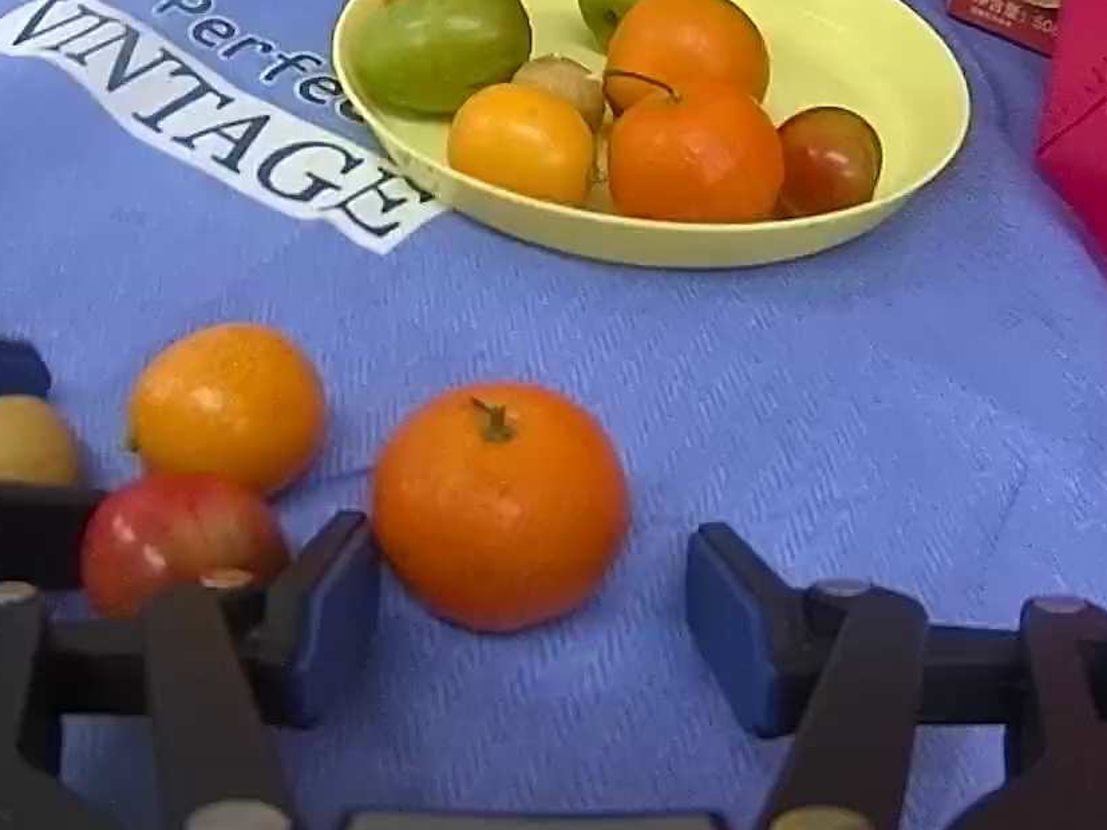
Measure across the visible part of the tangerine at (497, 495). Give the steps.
True span ≈ 3.5 cm
Edges: (470, 386), (530, 628)
Apparent span = √((530 − 470)² + (628 − 386)²) = 249 px
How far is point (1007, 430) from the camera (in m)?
0.19
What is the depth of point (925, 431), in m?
0.19
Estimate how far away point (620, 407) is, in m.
0.19
